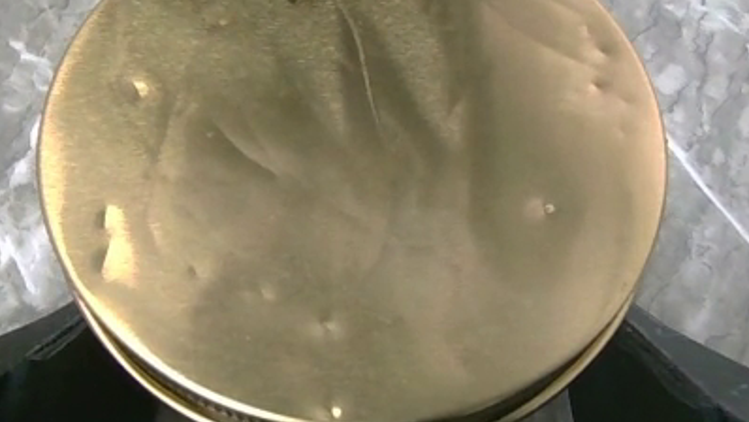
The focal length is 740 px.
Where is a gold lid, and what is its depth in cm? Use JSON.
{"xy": [354, 149], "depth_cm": 9.3}
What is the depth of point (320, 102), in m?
0.096
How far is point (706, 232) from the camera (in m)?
0.167
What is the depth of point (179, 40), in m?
0.099
